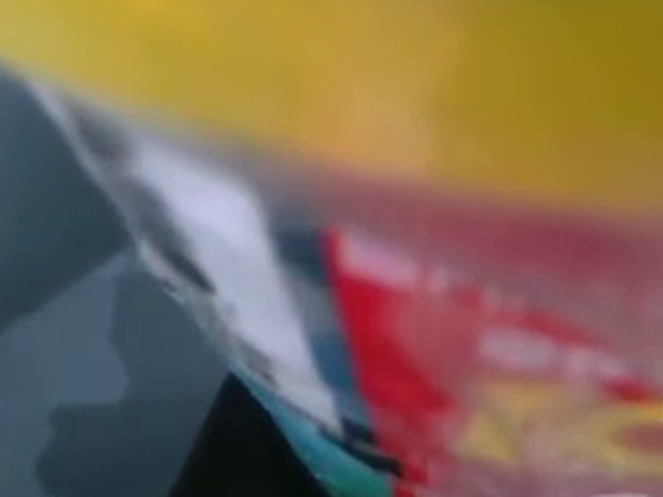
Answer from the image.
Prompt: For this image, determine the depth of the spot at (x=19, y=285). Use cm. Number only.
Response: 24.8

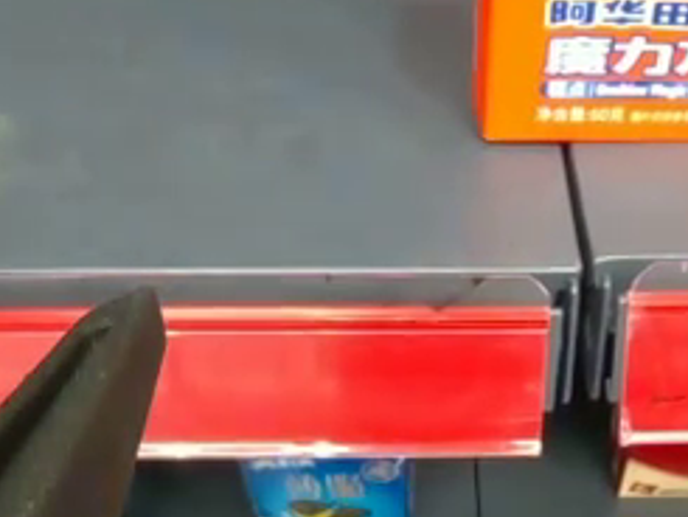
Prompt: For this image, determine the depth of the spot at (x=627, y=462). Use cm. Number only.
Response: 58.3

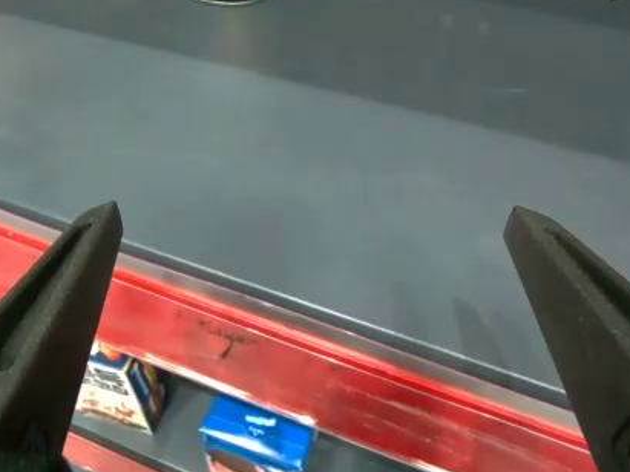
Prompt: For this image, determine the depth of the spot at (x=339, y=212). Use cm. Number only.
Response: 23.6

